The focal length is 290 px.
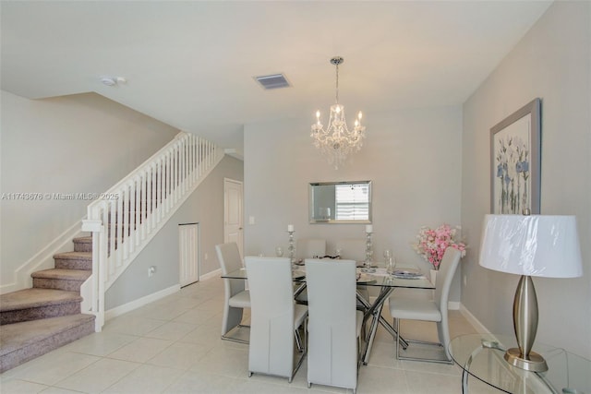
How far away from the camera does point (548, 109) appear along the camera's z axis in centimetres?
196

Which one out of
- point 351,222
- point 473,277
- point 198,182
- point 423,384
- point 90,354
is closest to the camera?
point 423,384

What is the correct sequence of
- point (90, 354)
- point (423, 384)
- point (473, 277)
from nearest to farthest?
1. point (423, 384)
2. point (90, 354)
3. point (473, 277)

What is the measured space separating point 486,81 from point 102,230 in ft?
14.4

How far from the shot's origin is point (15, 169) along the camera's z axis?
3420 millimetres

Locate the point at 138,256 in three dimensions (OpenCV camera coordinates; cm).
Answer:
(-217, 82, 402)

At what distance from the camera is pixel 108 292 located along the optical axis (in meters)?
3.53

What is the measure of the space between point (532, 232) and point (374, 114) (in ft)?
9.95

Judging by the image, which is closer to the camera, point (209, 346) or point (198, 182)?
point (209, 346)

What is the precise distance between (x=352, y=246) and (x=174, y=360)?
219 centimetres

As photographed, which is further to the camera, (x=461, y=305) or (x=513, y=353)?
(x=461, y=305)

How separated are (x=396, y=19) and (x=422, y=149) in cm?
216

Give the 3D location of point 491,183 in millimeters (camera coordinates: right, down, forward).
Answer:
(1901, -134, 2812)

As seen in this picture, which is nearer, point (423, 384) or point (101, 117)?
point (423, 384)

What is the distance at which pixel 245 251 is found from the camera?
4.52 meters

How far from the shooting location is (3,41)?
2.33m

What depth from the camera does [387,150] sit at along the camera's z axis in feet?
13.1

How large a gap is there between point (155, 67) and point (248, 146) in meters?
1.95

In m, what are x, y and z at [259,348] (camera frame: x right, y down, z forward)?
(-0.29, 1.19, 2.28)

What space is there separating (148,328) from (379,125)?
381cm

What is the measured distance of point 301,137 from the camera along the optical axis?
4324 mm

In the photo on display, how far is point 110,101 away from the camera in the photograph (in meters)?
4.71

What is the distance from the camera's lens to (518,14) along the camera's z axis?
6.55ft
